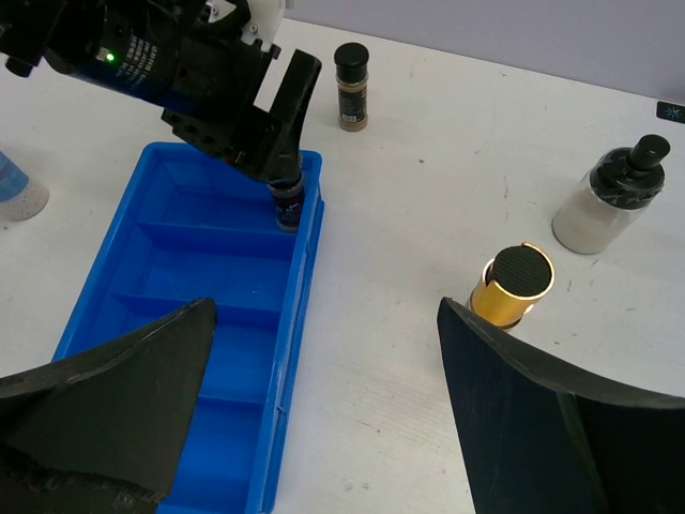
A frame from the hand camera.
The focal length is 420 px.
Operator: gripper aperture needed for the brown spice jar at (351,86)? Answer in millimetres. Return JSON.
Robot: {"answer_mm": 36}
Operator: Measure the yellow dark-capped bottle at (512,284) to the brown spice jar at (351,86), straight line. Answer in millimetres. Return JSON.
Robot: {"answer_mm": 345}
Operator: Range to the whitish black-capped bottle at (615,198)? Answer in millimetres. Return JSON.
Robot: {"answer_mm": 389}
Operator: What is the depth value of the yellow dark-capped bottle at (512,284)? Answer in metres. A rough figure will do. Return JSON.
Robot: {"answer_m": 0.27}
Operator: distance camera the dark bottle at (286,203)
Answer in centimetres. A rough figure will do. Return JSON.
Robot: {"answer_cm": 45}
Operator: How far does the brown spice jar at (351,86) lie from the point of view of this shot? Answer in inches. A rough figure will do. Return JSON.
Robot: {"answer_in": 20}
